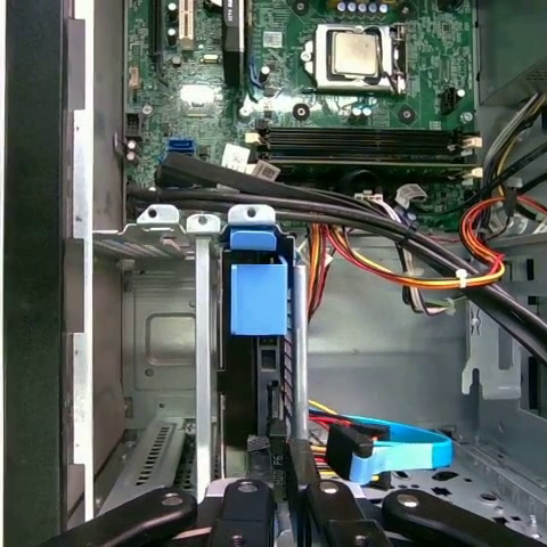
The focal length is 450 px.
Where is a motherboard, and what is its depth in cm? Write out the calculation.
Location: (327, 94)
Edge pixels: (125, 105), (474, 105)
Span in pixels = 474 − 125 = 349 px
Actual span ≈ 24.6 cm
Depth = focal length × actual span ÷ span in pixels = 450 × 24.6 ÷ 349 = 31.7 cm
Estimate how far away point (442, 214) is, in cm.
31.1
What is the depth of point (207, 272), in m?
0.169
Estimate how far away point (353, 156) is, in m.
0.301
